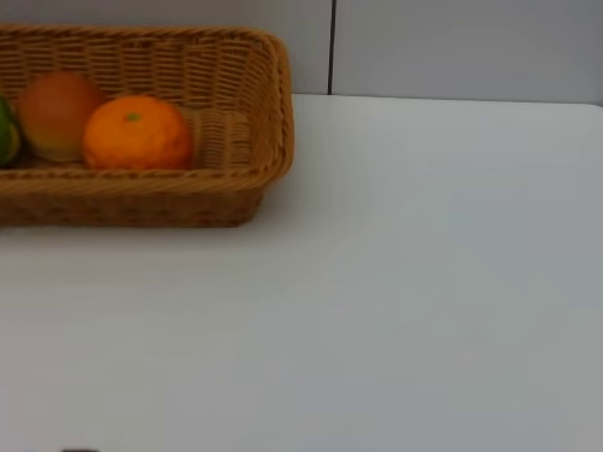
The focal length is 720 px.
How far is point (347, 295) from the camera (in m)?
0.506
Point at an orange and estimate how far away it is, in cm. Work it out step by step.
Position in the image: (136, 133)
Endpoints: (85, 133), (189, 133)
Span in the image = 189 − 85 = 104 px
Real span ≈ 7.0 cm
Depth = focal length × real span ÷ span in the image = 720 × 7.0 ÷ 104 = 48.5 cm
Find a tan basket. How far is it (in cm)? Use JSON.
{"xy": [224, 75], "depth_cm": 60.5}
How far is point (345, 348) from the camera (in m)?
0.474
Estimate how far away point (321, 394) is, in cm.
44.9
